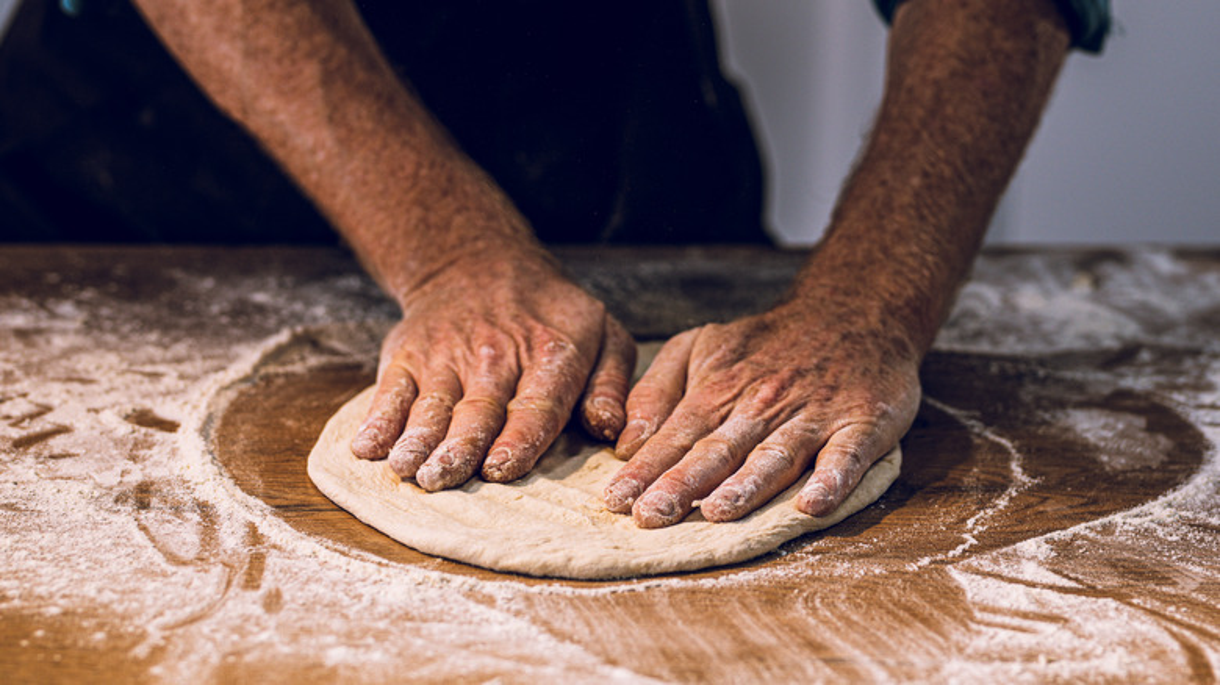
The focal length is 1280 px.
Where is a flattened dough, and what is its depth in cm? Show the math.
Position in the image: (552, 515)
Endpoints: (318, 487), (867, 505)
Size in the image = √((867 - 318)² + (505 - 487)²) = 549 px
Physical size ≈ 26.0 cm
Depth = focal length × physical size / size in the image = 1280 × 26.0 / 549 = 60.6 cm
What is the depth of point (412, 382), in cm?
69.2
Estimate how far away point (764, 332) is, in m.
0.723
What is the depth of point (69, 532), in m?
0.589
